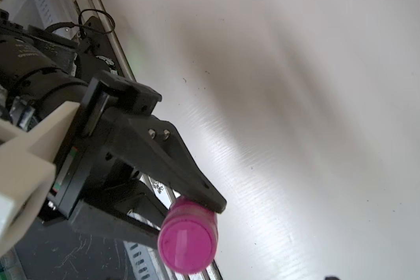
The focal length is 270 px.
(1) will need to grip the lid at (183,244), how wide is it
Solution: 1.3 inches
